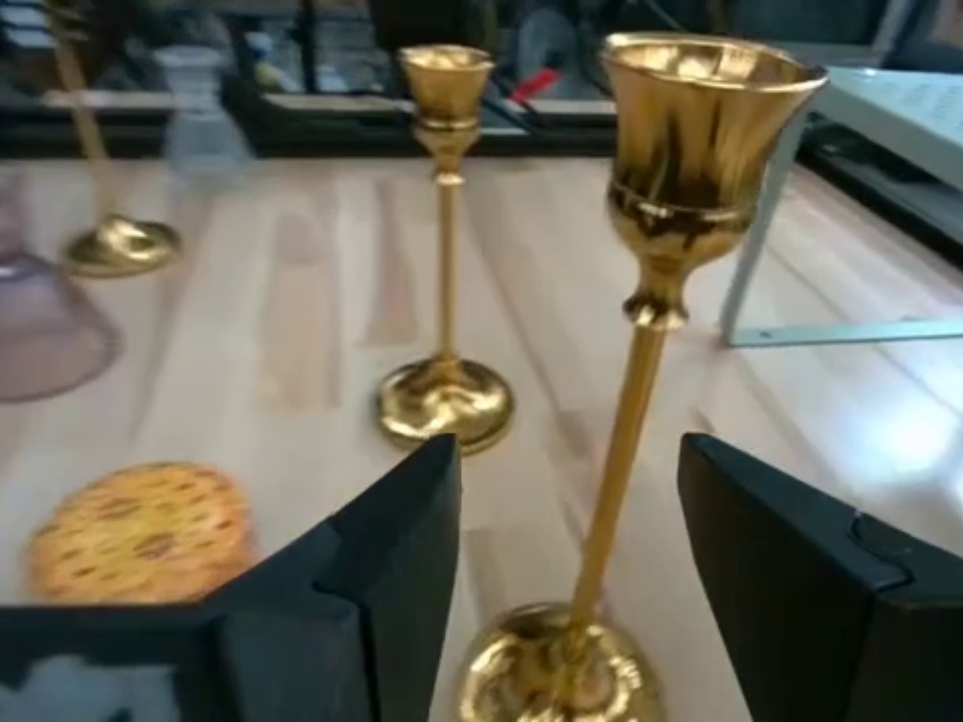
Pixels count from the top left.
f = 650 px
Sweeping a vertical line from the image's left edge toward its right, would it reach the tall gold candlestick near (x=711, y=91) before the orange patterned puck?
no

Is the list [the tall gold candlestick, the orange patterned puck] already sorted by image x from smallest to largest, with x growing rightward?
no

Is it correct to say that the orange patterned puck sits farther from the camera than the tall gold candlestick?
yes

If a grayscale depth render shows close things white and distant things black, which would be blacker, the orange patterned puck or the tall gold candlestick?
the orange patterned puck

